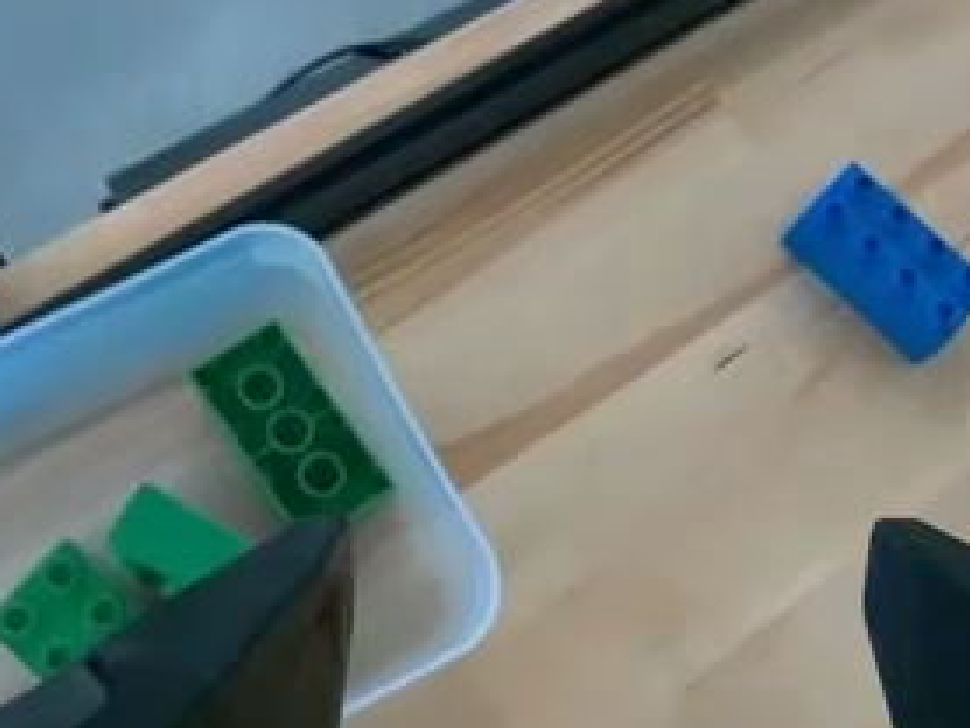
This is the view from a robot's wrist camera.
### In this wrist photo, which way must the blue block at x=905, y=278 be shifted sideways to sit at the horizontal centre?
A: right B: left
B

### Right or left: which way would the green block at x=313, y=460 need to move to be horizontally centred in the frame?
A: right B: left
A

### if the fingers only open to 2 cm, is the blue block at x=905, y=278 narrow enough for them?
A: Yes B: No
B

### From the blue block at x=905, y=278, which vertical direction in the image leads to the green block at x=313, y=460? Choose up or down.
A: down B: up
A

### Is a finger opening of 6 cm too small for the green block at x=313, y=460?
A: No B: Yes
A

